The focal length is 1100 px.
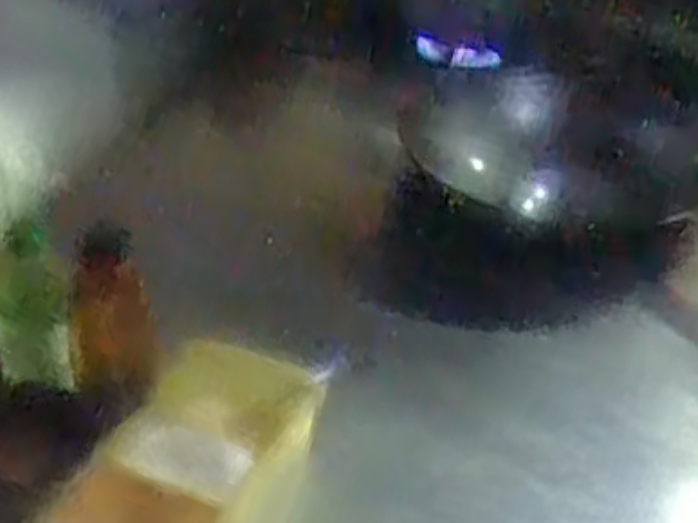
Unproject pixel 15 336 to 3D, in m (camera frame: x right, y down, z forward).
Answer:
(-0.265, 0.059, 0.870)

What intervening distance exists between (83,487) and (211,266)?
1.531 ft

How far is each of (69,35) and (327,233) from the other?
33.4 cm

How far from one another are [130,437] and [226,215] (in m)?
0.380

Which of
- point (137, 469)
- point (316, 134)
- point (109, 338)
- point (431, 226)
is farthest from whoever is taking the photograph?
point (431, 226)

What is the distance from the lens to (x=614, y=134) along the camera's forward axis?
1052 millimetres

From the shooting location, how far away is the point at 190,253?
3.888 feet

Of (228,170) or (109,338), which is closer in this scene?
(109,338)

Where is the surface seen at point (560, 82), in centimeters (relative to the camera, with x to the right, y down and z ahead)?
(18.8, -15.9, 99.9)

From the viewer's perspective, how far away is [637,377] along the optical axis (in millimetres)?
1019

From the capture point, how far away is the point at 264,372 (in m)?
0.883

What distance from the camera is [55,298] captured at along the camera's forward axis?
0.862 meters

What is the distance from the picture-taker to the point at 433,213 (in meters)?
1.134

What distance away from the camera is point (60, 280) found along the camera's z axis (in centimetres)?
85.7

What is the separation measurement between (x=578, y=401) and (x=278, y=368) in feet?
0.999

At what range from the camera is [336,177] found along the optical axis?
114.5 cm

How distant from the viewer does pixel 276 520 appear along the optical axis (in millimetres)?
807

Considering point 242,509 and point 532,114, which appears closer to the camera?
point 242,509

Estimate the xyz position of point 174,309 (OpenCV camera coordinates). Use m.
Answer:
(-0.139, 0.038, 0.876)

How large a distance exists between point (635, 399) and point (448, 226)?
0.267 meters

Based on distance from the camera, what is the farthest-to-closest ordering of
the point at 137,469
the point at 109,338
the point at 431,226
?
the point at 431,226 > the point at 109,338 > the point at 137,469

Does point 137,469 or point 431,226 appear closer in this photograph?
point 137,469
